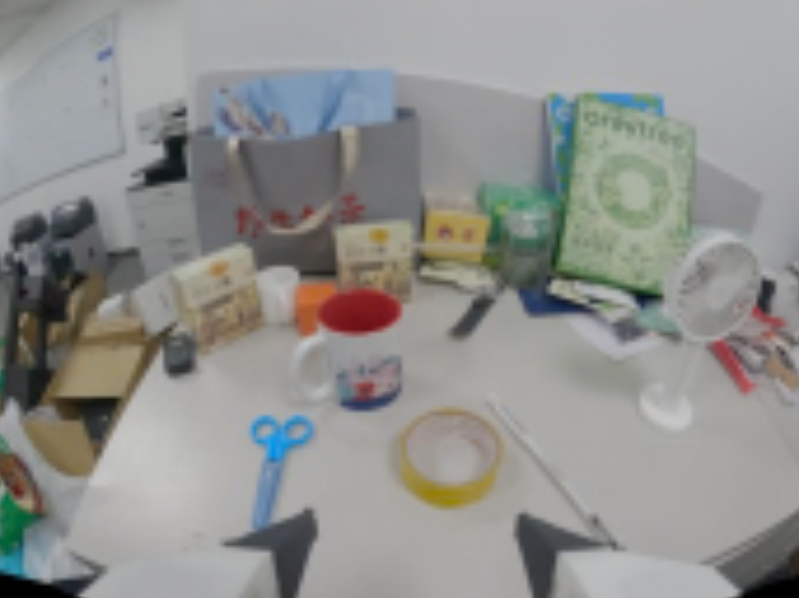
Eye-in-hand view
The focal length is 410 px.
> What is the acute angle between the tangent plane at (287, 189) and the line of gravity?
6 deg
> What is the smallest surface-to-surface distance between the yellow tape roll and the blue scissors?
90 millimetres
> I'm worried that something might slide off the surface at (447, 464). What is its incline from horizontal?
0 deg
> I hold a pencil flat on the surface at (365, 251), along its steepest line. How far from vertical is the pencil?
0 deg
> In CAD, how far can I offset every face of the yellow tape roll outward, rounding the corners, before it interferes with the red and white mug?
45 millimetres
